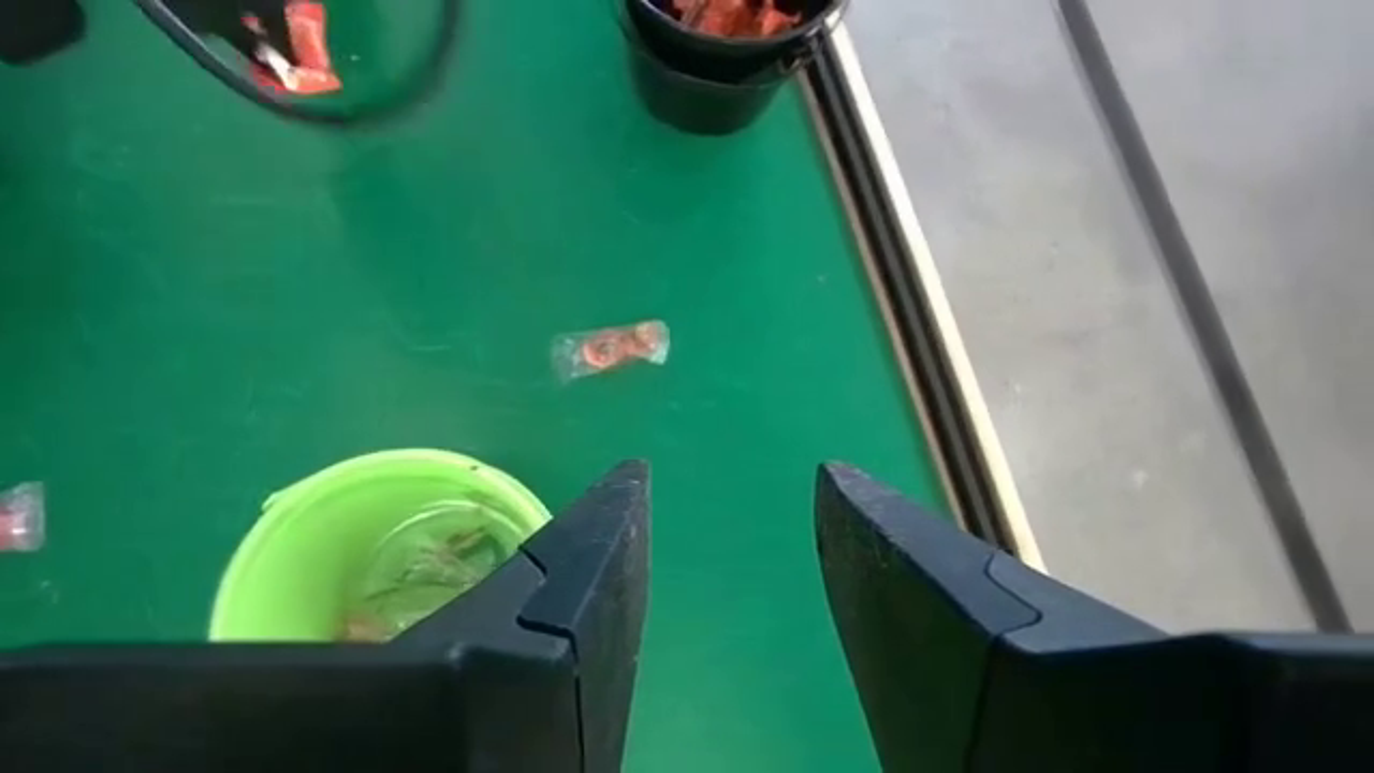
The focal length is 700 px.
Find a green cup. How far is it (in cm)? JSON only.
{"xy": [335, 527], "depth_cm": 34.3}
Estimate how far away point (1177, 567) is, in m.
1.316
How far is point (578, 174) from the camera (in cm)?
48.2
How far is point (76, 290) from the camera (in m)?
0.426
